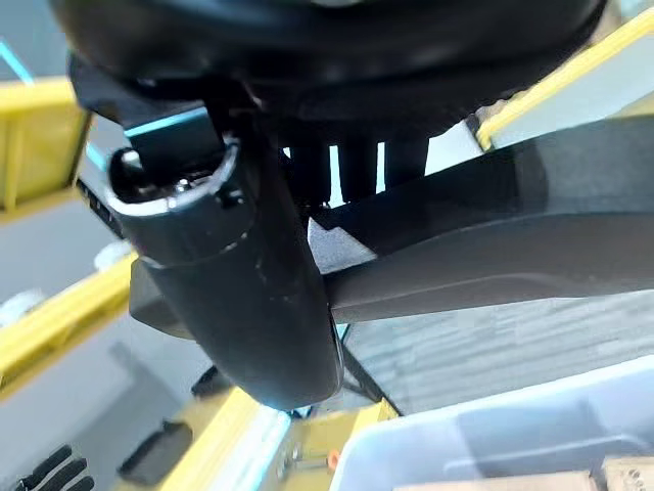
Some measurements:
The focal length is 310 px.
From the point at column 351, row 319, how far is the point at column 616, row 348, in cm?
101.2 cm
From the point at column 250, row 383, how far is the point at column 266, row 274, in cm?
3.8 cm
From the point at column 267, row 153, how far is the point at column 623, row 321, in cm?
111.9 cm
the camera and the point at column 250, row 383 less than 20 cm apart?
yes
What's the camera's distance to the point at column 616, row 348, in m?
0.777 m
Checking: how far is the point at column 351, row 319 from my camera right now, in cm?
11.1 cm
